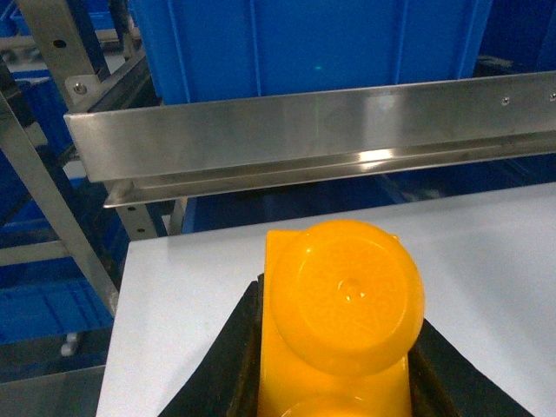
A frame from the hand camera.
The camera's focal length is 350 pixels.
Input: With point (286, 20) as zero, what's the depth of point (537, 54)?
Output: roughly 8.8 centimetres
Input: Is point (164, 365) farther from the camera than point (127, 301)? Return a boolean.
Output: false
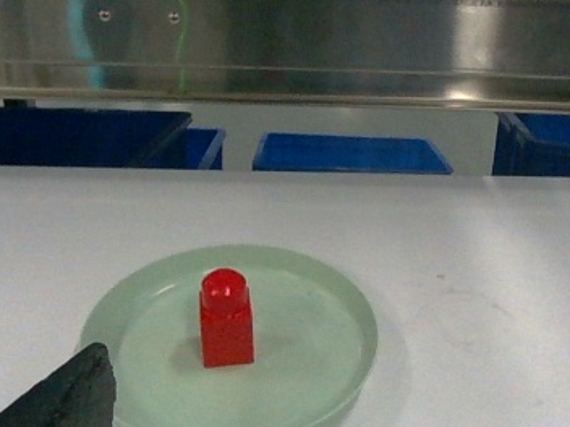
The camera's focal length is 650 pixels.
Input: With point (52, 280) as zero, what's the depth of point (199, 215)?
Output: roughly 8.2 centimetres
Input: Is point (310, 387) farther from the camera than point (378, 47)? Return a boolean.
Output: false
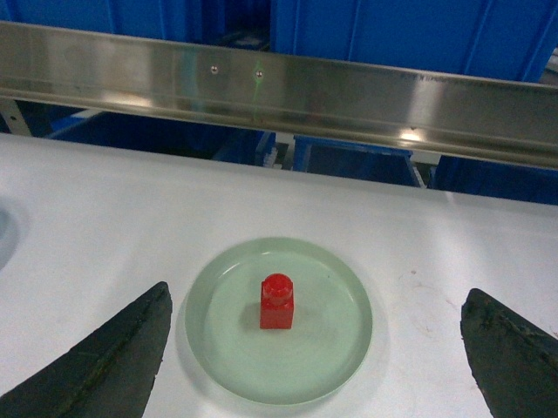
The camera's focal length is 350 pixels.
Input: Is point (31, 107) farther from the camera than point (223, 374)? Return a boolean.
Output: true
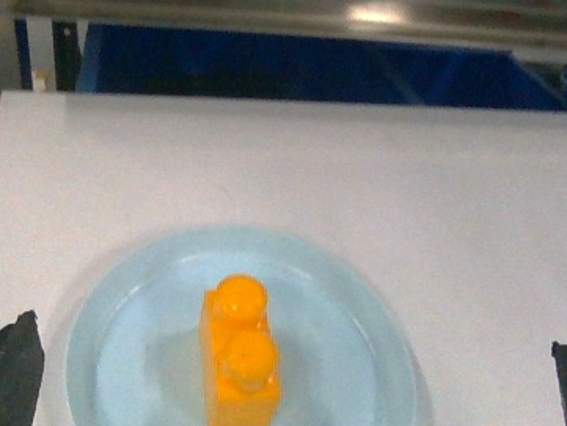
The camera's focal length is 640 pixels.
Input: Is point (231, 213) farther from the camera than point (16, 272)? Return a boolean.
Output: true
